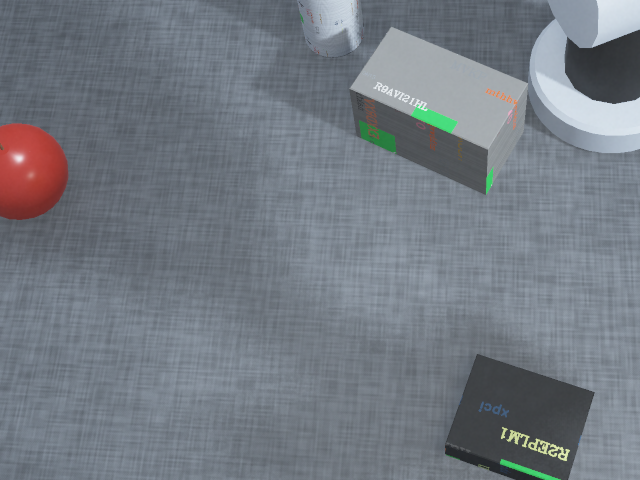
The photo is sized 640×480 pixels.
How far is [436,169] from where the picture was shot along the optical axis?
90.3cm

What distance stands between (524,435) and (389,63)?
0.308m

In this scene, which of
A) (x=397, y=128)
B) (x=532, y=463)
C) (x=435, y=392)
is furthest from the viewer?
(x=397, y=128)

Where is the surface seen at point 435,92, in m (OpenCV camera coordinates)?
(0.090, -0.115, 0.856)

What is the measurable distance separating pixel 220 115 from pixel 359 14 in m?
0.148

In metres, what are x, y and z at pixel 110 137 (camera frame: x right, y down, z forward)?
(-0.183, -0.090, 0.960)

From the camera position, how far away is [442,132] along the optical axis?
84.5 cm

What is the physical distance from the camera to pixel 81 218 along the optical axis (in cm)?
92.7

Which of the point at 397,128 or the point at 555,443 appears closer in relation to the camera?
the point at 555,443

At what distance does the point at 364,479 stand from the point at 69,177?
0.367 m

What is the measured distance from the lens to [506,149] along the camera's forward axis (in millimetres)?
886

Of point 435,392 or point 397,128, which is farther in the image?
point 397,128

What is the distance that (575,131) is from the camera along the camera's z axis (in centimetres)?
88.1

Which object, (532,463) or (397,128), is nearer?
(532,463)

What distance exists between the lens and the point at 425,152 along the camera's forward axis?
888 mm

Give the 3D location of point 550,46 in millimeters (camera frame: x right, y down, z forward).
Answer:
(191, -160, 908)

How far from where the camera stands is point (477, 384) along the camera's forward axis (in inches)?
31.26

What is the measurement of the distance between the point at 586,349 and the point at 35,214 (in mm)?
453

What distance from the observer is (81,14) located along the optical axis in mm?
1025

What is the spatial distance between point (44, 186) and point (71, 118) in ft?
0.360

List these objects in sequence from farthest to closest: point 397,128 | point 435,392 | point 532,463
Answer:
point 397,128, point 435,392, point 532,463

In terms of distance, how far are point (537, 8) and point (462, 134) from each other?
20.0 centimetres

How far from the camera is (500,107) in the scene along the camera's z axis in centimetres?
84.3
